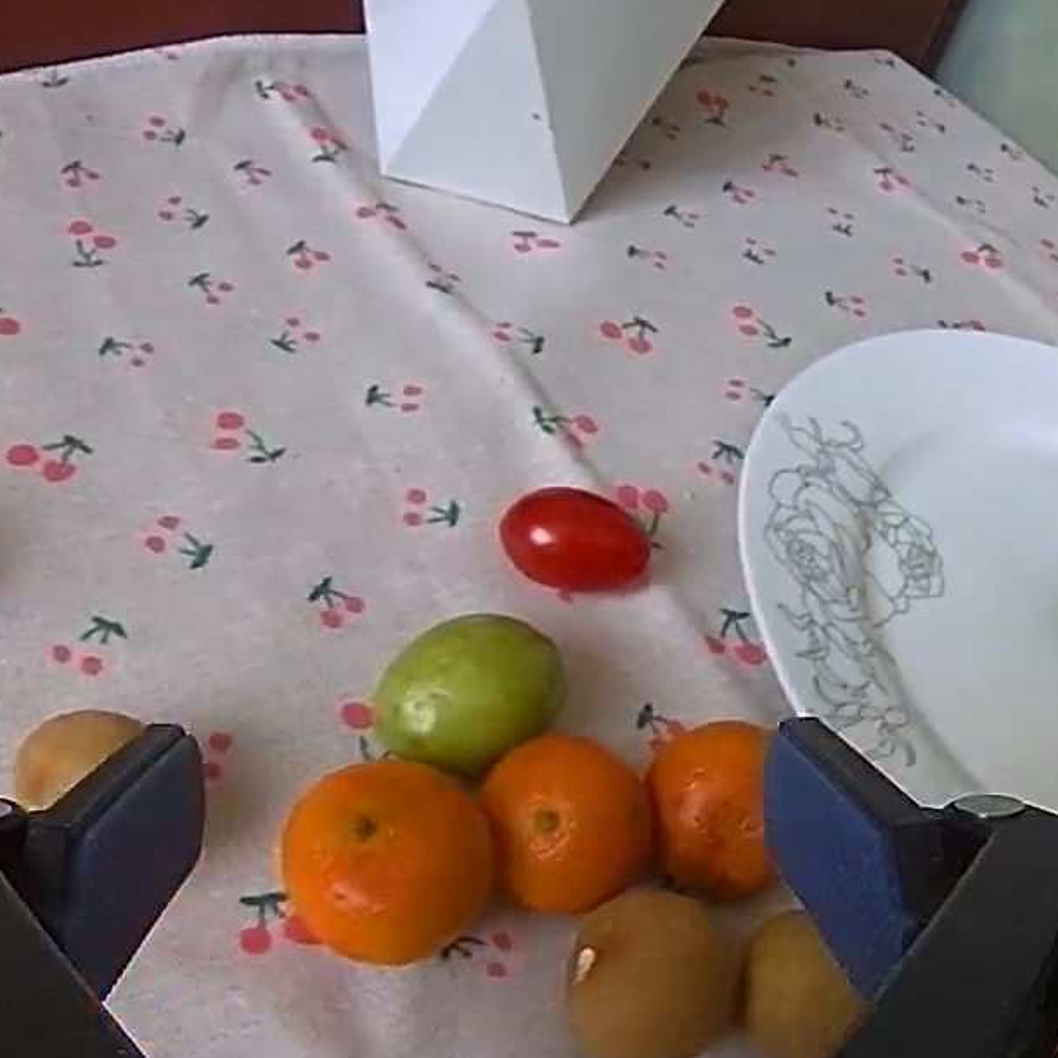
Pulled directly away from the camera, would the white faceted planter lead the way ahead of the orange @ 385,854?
yes
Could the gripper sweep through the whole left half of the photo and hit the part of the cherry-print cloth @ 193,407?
yes
